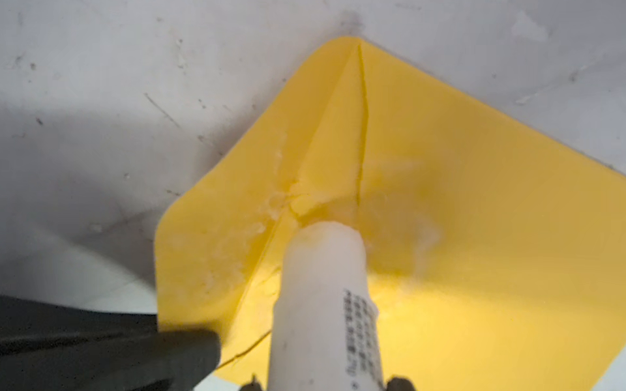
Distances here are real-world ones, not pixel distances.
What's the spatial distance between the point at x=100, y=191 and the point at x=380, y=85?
8.8 cm
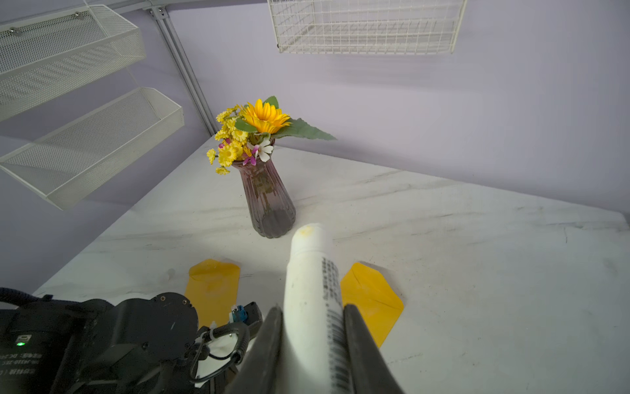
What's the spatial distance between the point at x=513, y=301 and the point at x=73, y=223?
97.1 cm
